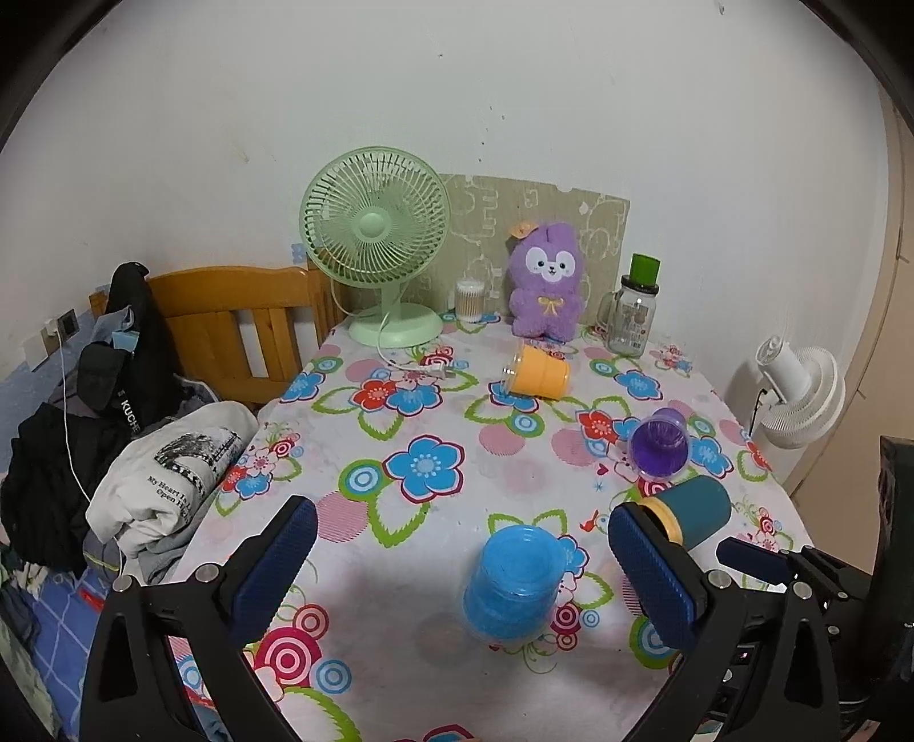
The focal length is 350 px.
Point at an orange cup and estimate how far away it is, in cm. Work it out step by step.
Pixel: (540, 374)
Endpoints: (532, 396), (541, 349)
Apparent size = √((541 - 532)² + (396 - 349)²) = 48 px
Physical size ≈ 6.4 cm
Distance from the camera = focal length × physical size / apparent size = 350 × 6.4 / 48 = 46.7 cm
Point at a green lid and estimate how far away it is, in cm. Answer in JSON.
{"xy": [645, 270], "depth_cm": 51.5}
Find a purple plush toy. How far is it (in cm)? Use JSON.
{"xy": [549, 280], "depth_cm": 58.1}
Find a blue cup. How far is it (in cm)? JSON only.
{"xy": [514, 580], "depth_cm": 18.5}
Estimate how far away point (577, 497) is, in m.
0.335
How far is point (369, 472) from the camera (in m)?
0.355
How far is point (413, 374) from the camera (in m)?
0.517
